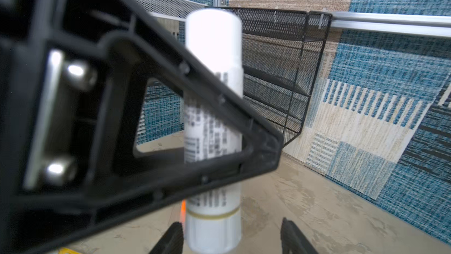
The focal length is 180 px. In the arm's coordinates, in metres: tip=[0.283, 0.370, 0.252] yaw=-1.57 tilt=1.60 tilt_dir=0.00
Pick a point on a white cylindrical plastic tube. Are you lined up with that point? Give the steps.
White cylindrical plastic tube: at (213, 53)
Spot straight below the gripper: (231, 234)
Offset right in the image ≈ -0.015 m
Offset up in the image ≈ 0.011 m
Image right, in the arm's axes = (cos(yaw), sin(yaw)) = (cos(-1.57), sin(-1.57)) = (0.001, -1.000)
Image up, in the arm's axes = (-sin(yaw), cos(yaw)) = (1.000, 0.001)
Move = offset right × image right + offset up × image up = -0.015 × (0.001, -1.000) + 0.011 × (1.000, 0.001) = (0.011, 0.015) m
New position = tip + move = (0.283, 0.370) + (0.011, 0.015) = (0.294, 0.385) m
Distance to move = √(0.011² + 0.015²) = 0.019 m
Lined up (within 0.02 m)? 0.019 < 0.02, so yes
